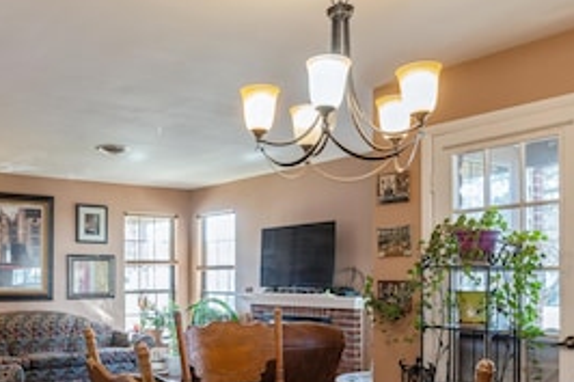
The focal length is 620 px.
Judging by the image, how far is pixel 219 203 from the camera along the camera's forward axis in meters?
7.77

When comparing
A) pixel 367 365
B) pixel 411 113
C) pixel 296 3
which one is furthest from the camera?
pixel 367 365

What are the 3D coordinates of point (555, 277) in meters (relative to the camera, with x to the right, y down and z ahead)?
(1.28, 0.45, 3.31)

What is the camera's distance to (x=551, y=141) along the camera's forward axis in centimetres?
340

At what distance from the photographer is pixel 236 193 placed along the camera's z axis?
7.54 metres

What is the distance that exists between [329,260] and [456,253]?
287 centimetres

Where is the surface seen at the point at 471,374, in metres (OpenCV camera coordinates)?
(0.95, 1.00, 3.44)

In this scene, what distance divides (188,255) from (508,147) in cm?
528

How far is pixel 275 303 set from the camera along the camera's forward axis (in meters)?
6.72

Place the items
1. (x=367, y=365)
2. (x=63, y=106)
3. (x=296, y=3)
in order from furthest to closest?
(x=367, y=365) → (x=63, y=106) → (x=296, y=3)

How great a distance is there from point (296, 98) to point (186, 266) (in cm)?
441

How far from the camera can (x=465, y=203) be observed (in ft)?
11.9

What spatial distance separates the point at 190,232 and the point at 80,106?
4.14 metres

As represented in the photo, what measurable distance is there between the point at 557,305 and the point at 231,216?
189 inches

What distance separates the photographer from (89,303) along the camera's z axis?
277 inches

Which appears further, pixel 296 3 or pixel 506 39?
pixel 506 39

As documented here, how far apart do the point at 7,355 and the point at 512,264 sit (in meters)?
4.82

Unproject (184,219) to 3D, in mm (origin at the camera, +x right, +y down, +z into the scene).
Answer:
(-1395, 386, 8146)

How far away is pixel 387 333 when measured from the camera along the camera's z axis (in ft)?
12.4

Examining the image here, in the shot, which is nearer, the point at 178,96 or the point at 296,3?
the point at 296,3

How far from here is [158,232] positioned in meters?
7.93

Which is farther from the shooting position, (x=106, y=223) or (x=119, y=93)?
(x=106, y=223)

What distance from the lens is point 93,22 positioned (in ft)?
9.57
